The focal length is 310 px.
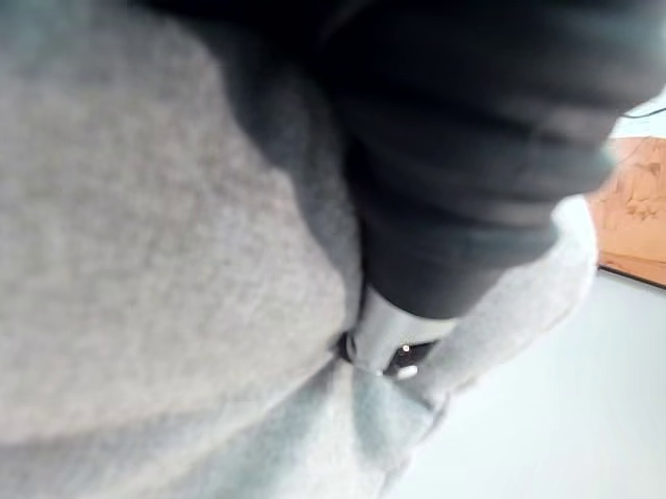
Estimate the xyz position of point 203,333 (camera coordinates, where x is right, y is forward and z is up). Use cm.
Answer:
(-2.9, 6.7, -1.6)

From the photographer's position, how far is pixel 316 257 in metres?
0.074

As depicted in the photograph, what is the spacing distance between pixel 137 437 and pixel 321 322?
46 mm

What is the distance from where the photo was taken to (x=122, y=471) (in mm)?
66

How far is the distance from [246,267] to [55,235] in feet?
0.102

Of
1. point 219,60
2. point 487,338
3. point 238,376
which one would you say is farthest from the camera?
point 487,338

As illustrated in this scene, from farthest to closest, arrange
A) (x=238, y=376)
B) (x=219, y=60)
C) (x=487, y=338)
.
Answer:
(x=487, y=338), (x=238, y=376), (x=219, y=60)

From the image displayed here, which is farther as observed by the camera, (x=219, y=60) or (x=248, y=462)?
(x=248, y=462)

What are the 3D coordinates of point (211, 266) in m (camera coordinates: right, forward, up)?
(-0.026, 0.064, -0.002)

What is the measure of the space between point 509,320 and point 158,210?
100mm

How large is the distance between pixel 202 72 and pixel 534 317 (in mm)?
110

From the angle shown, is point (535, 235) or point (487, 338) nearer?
point (535, 235)

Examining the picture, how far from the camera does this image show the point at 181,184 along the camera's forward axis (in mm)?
60

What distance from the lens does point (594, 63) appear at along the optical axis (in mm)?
47

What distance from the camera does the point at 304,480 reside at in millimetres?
94

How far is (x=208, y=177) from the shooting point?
0.203 feet

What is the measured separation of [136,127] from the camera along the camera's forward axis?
0.178ft

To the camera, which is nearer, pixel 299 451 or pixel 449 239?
pixel 449 239

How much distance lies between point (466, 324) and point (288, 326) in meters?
0.058

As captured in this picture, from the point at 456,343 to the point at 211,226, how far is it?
0.083 meters

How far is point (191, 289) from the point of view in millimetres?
63

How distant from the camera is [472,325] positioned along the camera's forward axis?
0.100 metres

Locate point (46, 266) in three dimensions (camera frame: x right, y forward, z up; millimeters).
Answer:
(-48, 51, -1)
